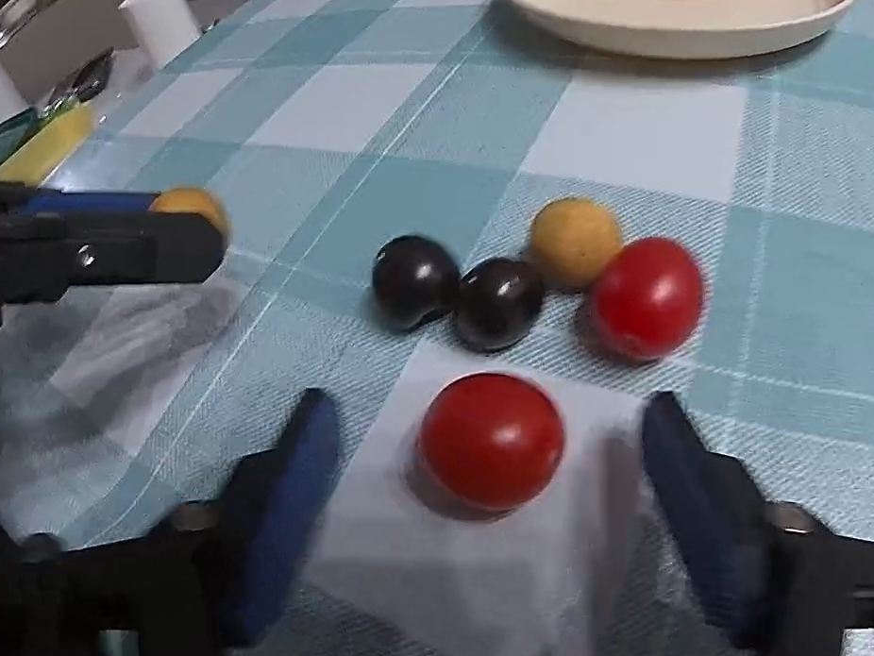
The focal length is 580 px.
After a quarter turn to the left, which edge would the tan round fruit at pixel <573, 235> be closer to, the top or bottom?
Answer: top
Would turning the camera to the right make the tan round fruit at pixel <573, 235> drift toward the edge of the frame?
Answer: no
